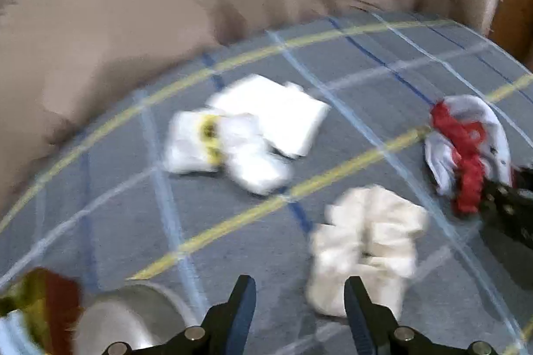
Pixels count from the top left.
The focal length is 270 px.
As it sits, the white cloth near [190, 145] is 50mm tall.
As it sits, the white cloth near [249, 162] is 47mm tall.
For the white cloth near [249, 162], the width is 40mm.
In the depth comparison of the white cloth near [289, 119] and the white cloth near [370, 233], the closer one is the white cloth near [370, 233].
